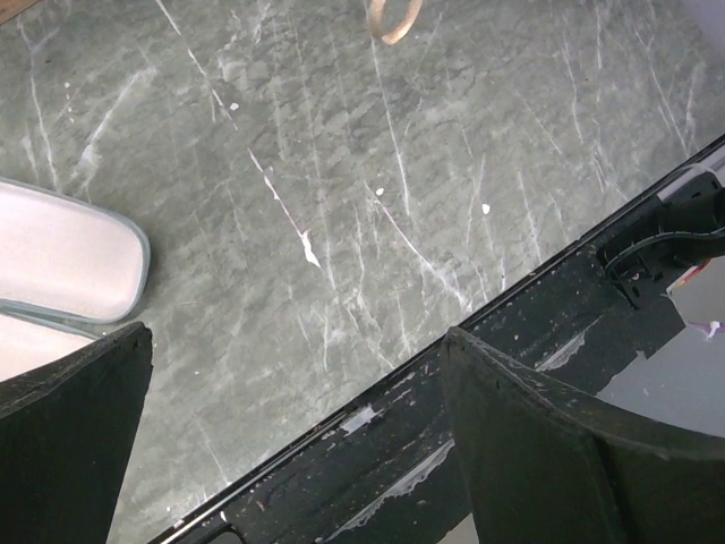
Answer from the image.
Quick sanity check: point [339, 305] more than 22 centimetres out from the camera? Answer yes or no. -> yes
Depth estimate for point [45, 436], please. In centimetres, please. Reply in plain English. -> The depth is 8.4 centimetres.
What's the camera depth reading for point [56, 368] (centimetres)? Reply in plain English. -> It's roughly 9.6 centimetres from the lens.
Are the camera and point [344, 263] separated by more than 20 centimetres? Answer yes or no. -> yes
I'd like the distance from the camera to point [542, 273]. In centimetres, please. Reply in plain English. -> Around 48.1 centimetres.
